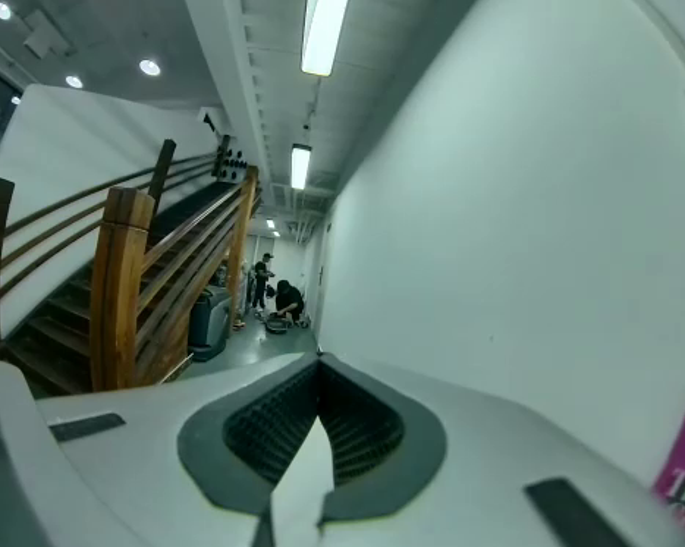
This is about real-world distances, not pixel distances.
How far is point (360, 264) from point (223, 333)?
174.0cm

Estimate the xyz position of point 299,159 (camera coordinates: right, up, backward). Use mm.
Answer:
(-446, 1238, -2154)

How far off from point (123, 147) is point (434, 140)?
3.237 metres

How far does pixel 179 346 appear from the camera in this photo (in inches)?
61.68

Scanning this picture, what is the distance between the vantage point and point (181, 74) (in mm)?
1703

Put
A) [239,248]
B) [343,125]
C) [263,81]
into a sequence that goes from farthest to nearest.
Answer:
[239,248]
[343,125]
[263,81]

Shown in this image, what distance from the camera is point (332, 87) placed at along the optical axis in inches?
56.56

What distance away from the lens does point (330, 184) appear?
3.353 meters

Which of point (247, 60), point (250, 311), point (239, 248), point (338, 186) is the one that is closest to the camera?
point (247, 60)

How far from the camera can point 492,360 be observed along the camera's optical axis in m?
0.494

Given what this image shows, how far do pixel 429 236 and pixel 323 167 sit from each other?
2633mm

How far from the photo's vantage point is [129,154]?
1754 mm

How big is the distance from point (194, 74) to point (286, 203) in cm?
254.7

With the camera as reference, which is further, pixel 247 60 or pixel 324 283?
pixel 324 283

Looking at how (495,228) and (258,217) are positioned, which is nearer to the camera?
(495,228)

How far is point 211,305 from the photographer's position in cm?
192.2

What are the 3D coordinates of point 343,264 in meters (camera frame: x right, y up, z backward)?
(0.016, 0.089, -2.255)

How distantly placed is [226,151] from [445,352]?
18.174 feet

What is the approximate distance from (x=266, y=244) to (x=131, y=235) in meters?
3.370

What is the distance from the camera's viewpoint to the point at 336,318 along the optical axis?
2.203 meters

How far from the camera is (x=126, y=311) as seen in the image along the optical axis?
739mm

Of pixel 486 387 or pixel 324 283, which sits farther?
pixel 324 283

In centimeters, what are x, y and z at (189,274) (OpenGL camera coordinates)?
(-129.8, -3.8, -162.7)
